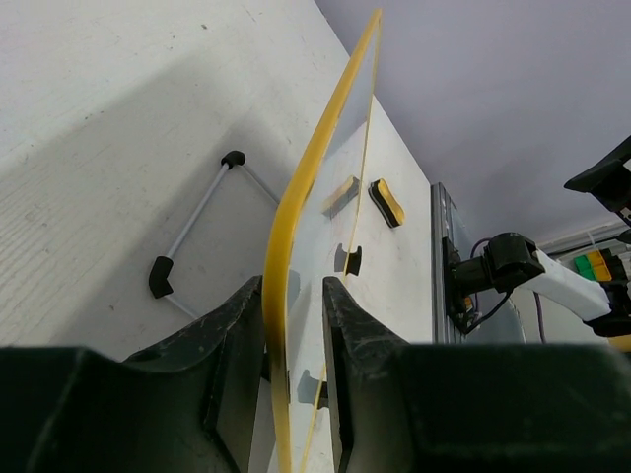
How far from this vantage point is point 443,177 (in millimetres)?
909

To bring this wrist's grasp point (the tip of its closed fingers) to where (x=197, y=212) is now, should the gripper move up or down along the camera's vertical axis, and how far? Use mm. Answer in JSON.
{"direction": "up", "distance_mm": 37}

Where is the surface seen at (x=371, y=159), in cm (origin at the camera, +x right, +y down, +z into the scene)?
(10.0, -12.8, 61.2)

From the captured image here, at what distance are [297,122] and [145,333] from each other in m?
0.317

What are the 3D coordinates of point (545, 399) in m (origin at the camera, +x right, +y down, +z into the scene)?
(0.019, 0.013, 0.031)

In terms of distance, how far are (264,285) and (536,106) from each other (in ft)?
2.812

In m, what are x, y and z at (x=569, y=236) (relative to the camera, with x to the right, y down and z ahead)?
(0.630, -0.010, 0.924)

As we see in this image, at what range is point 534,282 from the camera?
65.0 centimetres

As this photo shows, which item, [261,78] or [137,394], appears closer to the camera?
[137,394]

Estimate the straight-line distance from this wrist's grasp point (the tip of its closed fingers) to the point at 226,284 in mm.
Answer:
140

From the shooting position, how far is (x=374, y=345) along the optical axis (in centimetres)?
8.0

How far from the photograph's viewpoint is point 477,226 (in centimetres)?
97.9

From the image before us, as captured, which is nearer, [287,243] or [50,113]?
[287,243]

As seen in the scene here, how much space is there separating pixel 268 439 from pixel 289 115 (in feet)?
1.097

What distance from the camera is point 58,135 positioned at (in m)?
0.216

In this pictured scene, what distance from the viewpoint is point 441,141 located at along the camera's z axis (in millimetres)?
850

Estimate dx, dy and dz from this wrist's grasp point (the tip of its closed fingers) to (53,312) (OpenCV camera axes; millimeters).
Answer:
(-116, 18, 33)

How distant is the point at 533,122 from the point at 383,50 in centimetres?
34.5

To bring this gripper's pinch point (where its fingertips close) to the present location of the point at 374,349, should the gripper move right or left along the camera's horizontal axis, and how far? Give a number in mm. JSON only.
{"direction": "right", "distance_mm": 18}

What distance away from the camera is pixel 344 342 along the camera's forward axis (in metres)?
0.083

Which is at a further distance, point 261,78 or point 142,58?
point 261,78

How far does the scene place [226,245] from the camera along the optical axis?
292mm

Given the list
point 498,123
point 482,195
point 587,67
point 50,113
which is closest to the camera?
point 50,113

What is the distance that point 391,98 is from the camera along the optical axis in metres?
0.805

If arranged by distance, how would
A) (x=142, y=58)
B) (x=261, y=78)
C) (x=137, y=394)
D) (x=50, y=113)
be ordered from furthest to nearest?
(x=261, y=78) → (x=142, y=58) → (x=50, y=113) → (x=137, y=394)

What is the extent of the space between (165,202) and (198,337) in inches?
7.63
